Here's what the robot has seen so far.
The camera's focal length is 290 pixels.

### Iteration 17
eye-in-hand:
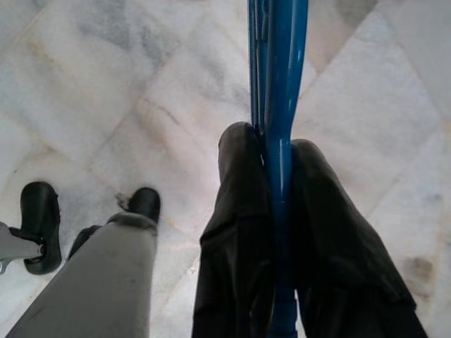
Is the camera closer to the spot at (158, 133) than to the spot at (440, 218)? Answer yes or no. Yes.
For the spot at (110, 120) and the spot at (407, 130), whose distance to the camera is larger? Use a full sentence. Between the spot at (110, 120) and the spot at (407, 130), the more distant from the lens is the spot at (407, 130).
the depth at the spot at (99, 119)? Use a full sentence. From the viewpoint of this photo, the spot at (99, 119) is 607 mm away.
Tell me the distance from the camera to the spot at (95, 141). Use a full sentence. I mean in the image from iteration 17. The range from the camera to the spot at (95, 141) is 607 mm.

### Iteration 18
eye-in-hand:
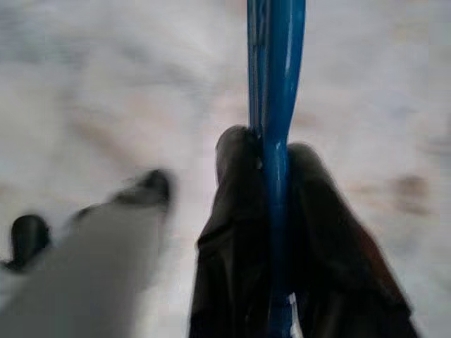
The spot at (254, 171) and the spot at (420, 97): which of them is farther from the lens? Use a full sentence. Looking at the spot at (254, 171) and the spot at (420, 97), the one further back is the spot at (420, 97).

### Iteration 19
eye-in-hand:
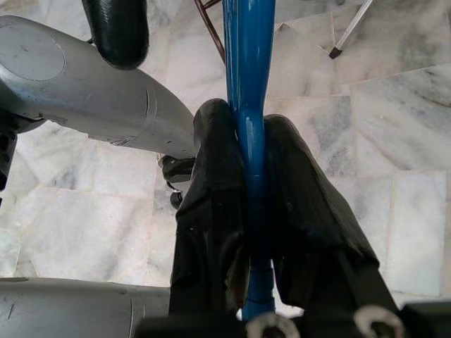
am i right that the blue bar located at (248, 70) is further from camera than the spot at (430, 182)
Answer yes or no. No.
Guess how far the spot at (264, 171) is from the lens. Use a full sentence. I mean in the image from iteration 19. The camera sees the spot at (264, 171) at a depth of 73 mm.
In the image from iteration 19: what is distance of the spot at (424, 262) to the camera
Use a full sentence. The distance from the camera to the spot at (424, 262) is 686 mm.
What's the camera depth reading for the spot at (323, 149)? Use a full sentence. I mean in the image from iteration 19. The range from the camera to the spot at (323, 149) is 857 mm.
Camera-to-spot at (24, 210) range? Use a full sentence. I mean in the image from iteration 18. Judging by eye, the spot at (24, 210) is 566 mm from the camera.
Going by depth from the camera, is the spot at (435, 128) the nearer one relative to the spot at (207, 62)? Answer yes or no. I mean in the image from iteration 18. No.
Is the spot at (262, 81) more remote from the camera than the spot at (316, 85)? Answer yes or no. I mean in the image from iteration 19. No.
